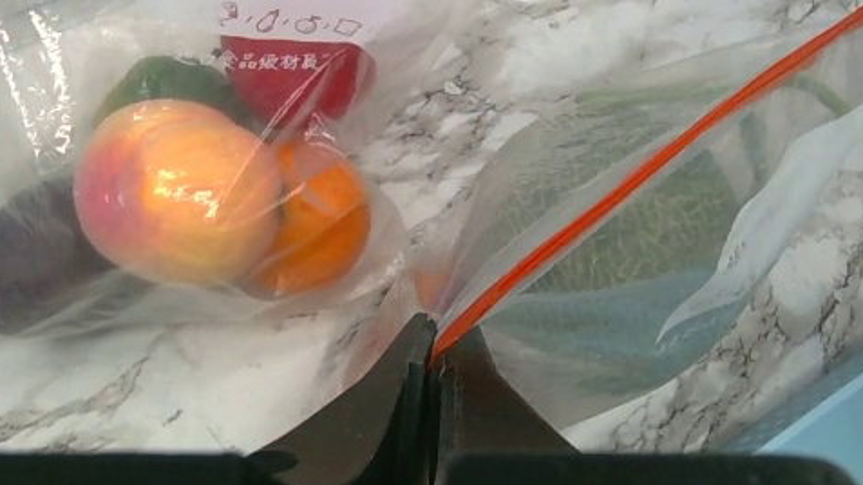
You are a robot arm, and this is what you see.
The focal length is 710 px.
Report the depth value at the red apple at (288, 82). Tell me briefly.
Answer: From the viewpoint of this photo, the red apple at (288, 82) is 29.0 cm away.
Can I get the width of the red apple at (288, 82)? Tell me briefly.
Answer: The span of the red apple at (288, 82) from edge to edge is 3.7 cm.
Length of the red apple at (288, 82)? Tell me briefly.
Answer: The real-world length of the red apple at (288, 82) comes to approximately 6.3 cm.
